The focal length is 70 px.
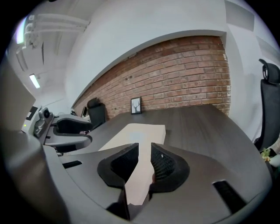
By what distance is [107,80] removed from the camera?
89.6 centimetres

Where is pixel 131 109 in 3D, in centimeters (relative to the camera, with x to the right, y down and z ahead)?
(-14.1, -2.7, 81.5)

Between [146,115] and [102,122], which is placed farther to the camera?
[102,122]

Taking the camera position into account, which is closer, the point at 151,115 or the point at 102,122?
the point at 151,115

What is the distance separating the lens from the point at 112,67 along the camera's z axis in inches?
30.32

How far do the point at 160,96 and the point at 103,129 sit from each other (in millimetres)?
675

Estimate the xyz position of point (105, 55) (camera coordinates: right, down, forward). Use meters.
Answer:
(-0.460, -0.684, 0.586)

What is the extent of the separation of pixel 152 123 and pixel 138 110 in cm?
32.4

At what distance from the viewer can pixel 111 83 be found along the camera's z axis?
2.891ft

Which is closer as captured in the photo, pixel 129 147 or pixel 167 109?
pixel 129 147

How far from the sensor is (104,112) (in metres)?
1.118

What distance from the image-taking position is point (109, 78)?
86.3 centimetres

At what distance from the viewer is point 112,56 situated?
1.838 ft

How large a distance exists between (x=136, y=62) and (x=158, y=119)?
642mm

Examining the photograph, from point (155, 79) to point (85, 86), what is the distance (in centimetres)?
134.2

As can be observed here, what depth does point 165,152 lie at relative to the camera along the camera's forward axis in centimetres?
7.0

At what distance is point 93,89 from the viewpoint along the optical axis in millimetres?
1132

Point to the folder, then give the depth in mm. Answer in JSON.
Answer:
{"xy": [135, 131], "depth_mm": 342}
